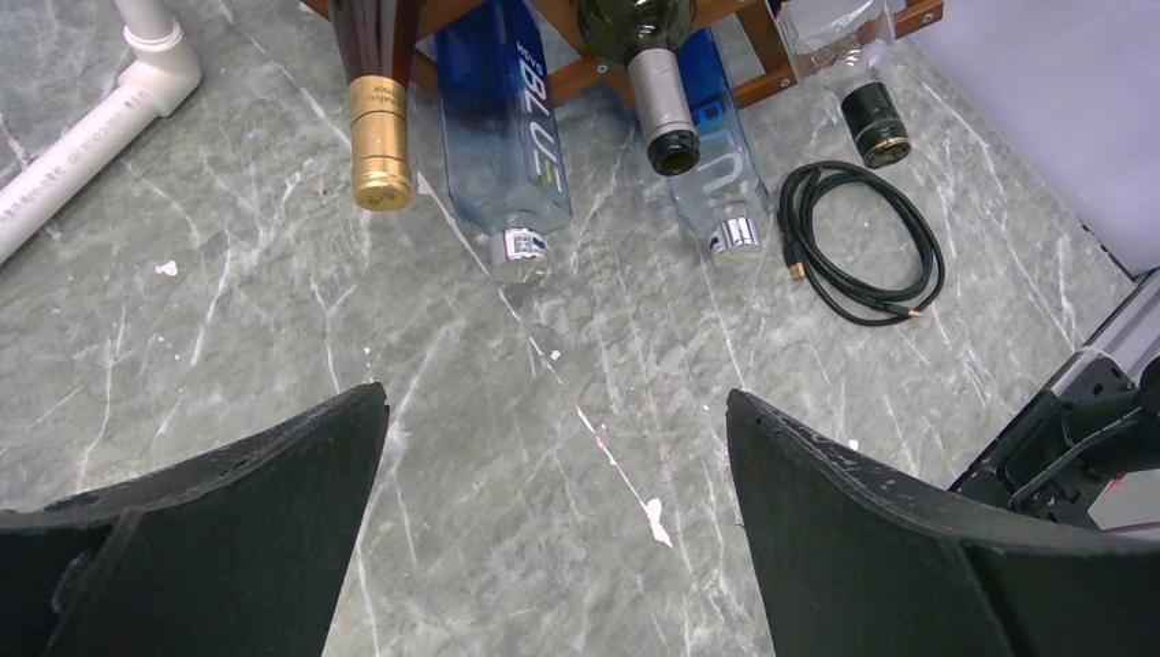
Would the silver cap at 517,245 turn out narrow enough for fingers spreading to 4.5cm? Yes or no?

Yes.

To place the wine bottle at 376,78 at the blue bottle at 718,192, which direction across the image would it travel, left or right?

right

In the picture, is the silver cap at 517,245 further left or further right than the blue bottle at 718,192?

left

